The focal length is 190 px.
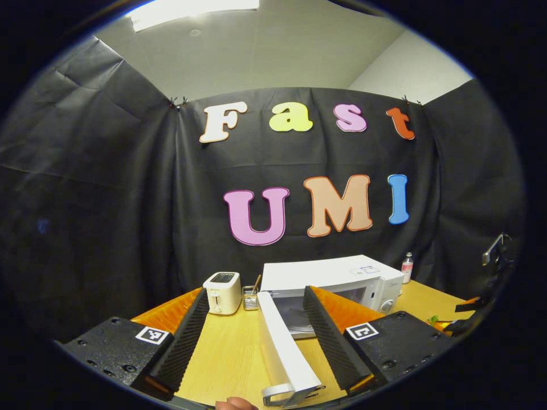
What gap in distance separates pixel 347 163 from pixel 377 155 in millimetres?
211

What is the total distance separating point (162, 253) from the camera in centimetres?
71.0

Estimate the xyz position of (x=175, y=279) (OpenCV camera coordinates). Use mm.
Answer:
(-494, 440, 765)

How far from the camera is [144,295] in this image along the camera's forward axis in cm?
51.3

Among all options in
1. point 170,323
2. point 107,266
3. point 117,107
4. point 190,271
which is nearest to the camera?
point 170,323

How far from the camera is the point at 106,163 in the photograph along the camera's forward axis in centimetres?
42.6

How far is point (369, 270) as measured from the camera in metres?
0.465

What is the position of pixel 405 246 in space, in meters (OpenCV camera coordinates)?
(0.754, 0.252, 0.805)

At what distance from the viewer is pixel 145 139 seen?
63.5cm

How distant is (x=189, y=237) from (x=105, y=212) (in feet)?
1.493

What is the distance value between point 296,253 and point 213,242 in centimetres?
40.0

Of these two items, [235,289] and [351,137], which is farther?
[351,137]

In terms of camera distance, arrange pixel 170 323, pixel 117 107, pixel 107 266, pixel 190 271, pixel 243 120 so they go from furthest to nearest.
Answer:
pixel 243 120, pixel 190 271, pixel 117 107, pixel 107 266, pixel 170 323

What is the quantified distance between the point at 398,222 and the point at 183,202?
1142 millimetres

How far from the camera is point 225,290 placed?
0.574 metres

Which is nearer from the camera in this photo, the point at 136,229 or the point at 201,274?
the point at 136,229

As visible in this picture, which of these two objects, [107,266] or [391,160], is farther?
[391,160]

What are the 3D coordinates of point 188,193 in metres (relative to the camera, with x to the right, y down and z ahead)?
(-0.425, -0.066, 0.847)

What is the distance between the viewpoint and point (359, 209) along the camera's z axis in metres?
0.830

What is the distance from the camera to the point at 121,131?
484 millimetres

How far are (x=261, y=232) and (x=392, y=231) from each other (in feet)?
2.290

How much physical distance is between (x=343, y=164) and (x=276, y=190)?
37.7 centimetres

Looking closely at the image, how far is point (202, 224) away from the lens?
83.7 cm
